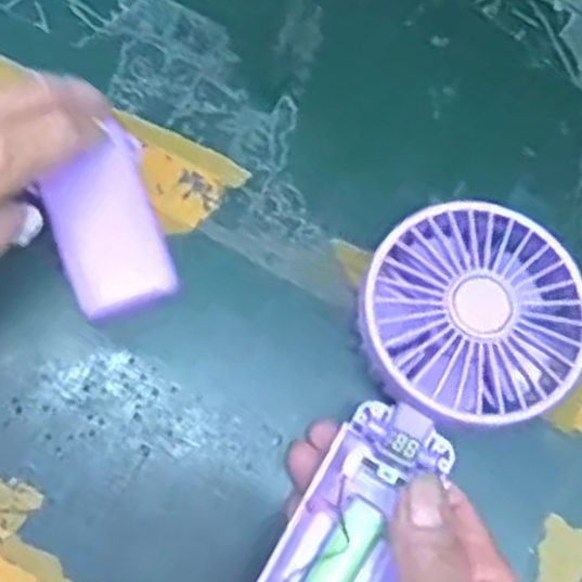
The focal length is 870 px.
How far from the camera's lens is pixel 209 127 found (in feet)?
1.30

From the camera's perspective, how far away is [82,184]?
36.8cm

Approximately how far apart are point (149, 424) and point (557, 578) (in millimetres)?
174

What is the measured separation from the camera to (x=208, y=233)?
1.258 ft

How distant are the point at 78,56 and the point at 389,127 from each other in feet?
0.49

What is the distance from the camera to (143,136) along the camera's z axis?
15.38 inches

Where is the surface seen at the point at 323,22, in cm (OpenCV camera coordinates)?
(1.5, -13.0, 41.3)

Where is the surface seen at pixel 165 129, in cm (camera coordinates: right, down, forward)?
(-5.9, -7.6, 39.6)

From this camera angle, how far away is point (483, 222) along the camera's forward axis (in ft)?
1.15

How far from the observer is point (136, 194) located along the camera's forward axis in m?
0.38

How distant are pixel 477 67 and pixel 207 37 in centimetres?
12.9

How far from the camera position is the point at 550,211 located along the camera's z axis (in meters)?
0.40

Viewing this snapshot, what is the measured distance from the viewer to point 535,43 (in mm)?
417

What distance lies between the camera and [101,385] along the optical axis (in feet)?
1.20

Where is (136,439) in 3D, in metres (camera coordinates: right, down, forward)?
(-0.065, 0.061, 0.361)

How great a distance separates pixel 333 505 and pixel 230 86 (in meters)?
0.19

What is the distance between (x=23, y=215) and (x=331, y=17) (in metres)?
0.18

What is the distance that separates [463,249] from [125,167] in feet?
0.49
